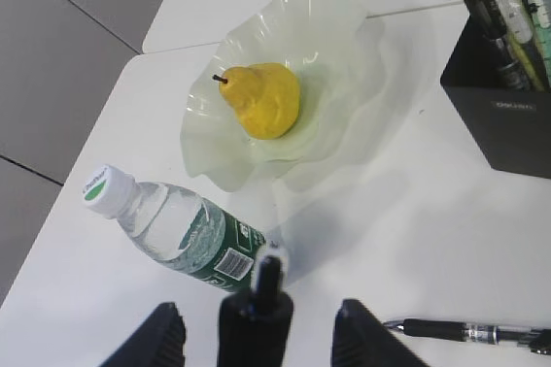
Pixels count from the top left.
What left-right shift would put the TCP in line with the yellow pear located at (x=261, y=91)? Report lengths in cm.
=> 1.4 centimetres right
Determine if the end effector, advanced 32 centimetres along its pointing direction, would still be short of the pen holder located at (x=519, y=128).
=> no
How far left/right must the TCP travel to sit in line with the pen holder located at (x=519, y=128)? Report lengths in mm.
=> 149 millimetres right
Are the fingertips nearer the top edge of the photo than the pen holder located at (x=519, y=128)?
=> no
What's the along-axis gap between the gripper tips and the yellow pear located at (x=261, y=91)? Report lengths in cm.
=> about 35.0 centimetres
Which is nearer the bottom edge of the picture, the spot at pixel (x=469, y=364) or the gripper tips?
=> the spot at pixel (x=469, y=364)
